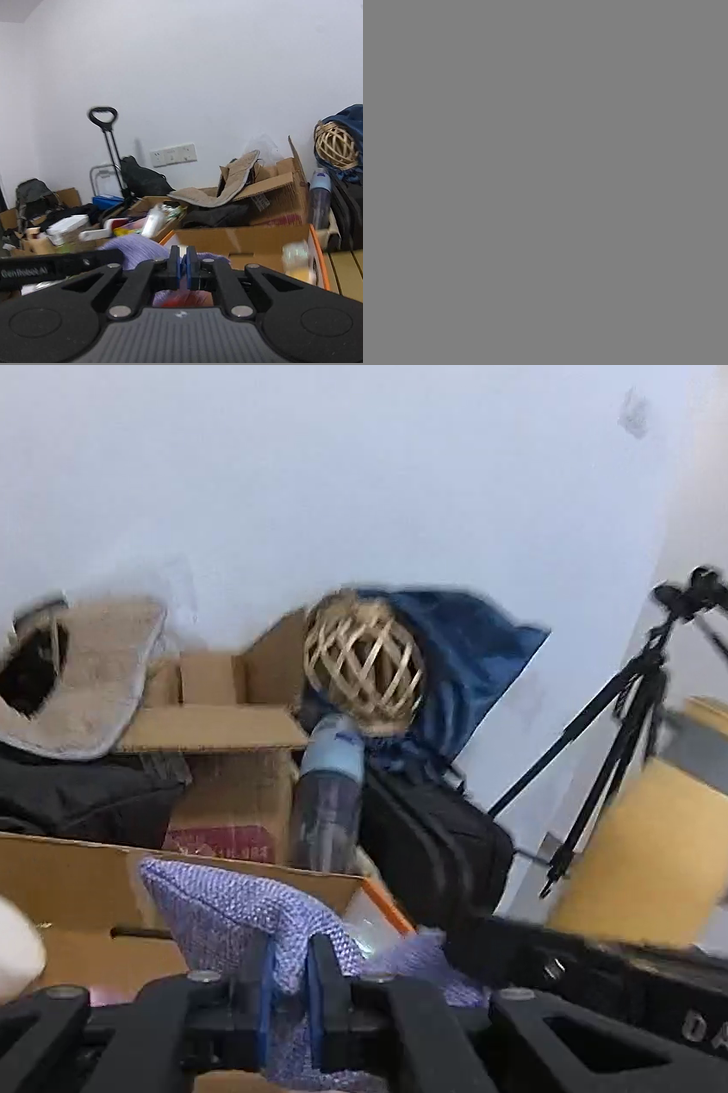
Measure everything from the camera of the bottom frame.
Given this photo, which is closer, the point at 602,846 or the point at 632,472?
the point at 602,846

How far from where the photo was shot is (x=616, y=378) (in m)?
1.150

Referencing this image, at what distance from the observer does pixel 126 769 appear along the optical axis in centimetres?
46.6

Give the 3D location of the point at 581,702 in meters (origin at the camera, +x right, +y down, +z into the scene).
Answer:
(0.495, -0.067, 1.401)

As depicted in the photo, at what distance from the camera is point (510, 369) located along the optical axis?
3.398 ft

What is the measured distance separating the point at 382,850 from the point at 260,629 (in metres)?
0.481

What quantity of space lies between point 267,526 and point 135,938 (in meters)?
0.699

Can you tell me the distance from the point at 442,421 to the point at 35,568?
698mm

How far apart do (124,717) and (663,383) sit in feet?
4.566

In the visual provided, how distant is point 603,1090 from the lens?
0.063m

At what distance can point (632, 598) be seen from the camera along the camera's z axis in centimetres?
137.3

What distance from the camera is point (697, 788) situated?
481mm

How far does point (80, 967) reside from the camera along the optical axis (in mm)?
365

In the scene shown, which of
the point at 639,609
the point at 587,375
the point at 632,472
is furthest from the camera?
the point at 639,609

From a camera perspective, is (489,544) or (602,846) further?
(489,544)

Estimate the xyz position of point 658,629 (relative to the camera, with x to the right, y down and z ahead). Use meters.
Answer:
(0.522, -0.183, 1.042)

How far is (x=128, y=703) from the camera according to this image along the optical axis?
0.544 metres

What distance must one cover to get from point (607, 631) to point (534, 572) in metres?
0.273

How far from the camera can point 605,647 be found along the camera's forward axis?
1379 mm

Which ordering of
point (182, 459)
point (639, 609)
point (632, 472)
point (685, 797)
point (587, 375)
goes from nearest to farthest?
point (685, 797)
point (182, 459)
point (587, 375)
point (632, 472)
point (639, 609)

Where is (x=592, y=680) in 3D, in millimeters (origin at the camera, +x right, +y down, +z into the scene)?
(517, -115, 1390)

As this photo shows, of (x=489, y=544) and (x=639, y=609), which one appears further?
(x=639, y=609)

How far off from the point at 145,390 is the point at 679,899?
890 millimetres
